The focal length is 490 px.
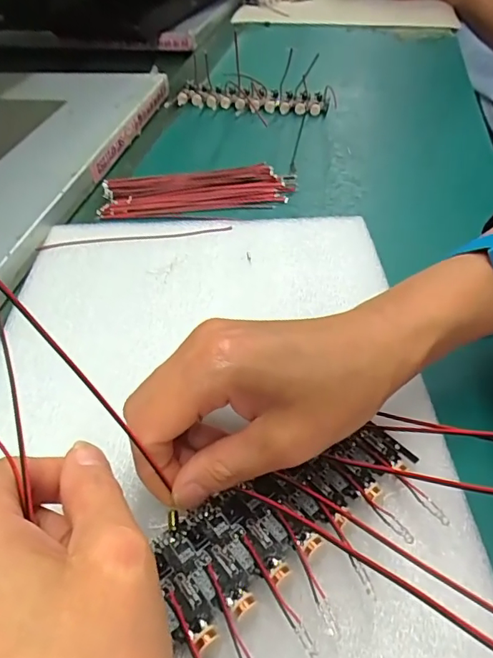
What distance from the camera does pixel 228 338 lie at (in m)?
0.167

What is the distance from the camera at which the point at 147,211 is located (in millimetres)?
374

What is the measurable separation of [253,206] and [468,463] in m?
0.238

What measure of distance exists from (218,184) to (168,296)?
0.480ft

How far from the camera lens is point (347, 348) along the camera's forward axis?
0.177 meters

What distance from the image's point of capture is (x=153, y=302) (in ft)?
0.942

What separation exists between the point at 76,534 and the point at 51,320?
16.9cm

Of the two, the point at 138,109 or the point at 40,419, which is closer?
the point at 40,419

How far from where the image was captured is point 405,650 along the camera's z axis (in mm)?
160

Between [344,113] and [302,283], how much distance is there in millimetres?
302

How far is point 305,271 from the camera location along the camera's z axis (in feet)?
0.996

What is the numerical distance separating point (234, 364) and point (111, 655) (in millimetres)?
85

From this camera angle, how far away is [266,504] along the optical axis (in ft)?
0.632

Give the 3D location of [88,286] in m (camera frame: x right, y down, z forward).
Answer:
(-0.095, -0.025, 0.298)

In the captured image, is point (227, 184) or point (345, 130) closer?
point (227, 184)

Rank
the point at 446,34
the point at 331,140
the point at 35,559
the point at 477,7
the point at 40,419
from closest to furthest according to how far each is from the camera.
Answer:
the point at 35,559, the point at 40,419, the point at 331,140, the point at 446,34, the point at 477,7

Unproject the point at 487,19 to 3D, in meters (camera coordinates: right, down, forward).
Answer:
(0.418, -0.538, 0.857)

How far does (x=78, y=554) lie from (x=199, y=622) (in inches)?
2.42

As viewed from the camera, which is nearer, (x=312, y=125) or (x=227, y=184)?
(x=227, y=184)

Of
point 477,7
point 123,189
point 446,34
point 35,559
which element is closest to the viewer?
point 35,559

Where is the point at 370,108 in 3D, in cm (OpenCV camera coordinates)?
(13.7, -24.2, 54.3)

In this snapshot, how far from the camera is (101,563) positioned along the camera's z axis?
121mm

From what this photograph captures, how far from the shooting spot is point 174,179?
1.328 feet
